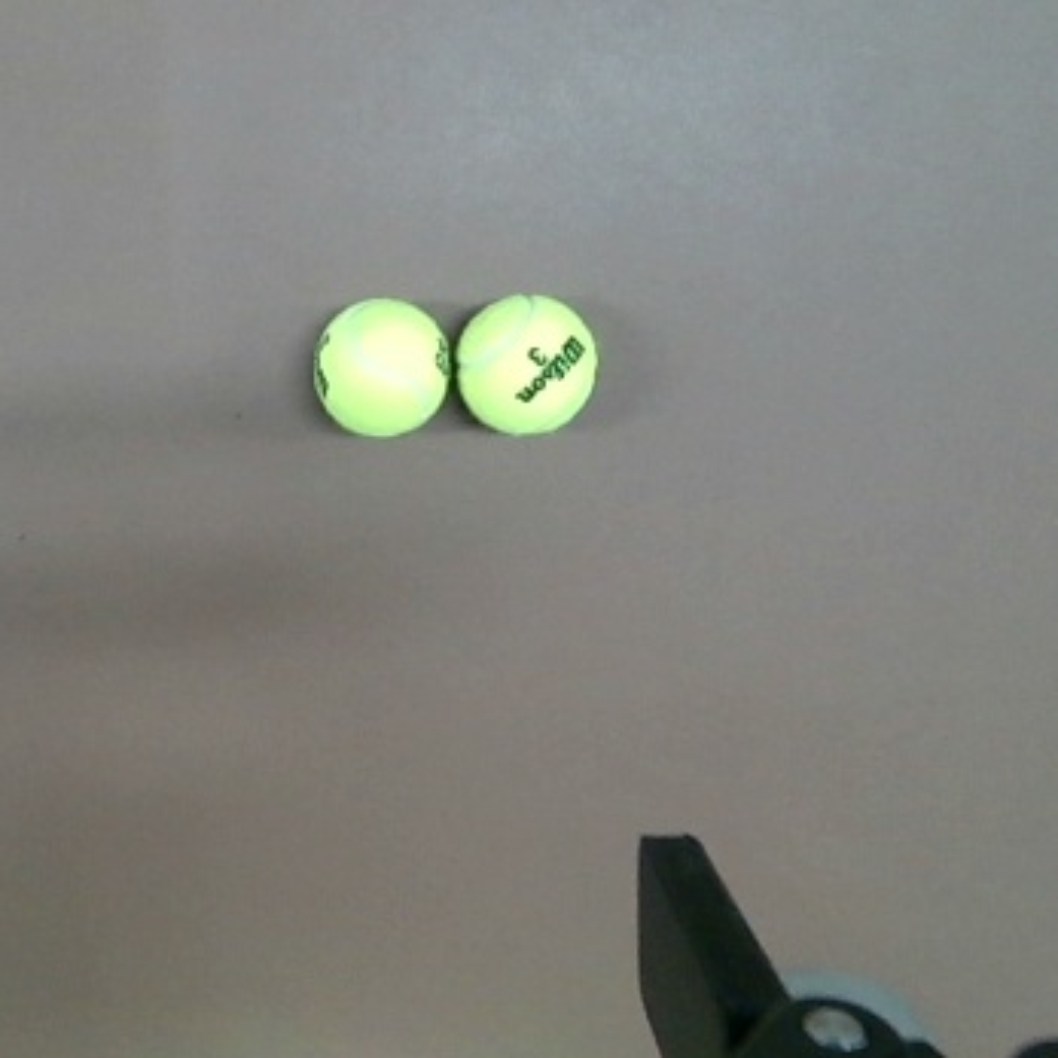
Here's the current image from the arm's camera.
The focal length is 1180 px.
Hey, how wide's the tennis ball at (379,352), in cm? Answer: 6.5 centimetres
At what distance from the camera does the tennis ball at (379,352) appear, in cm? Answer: 55.8 centimetres
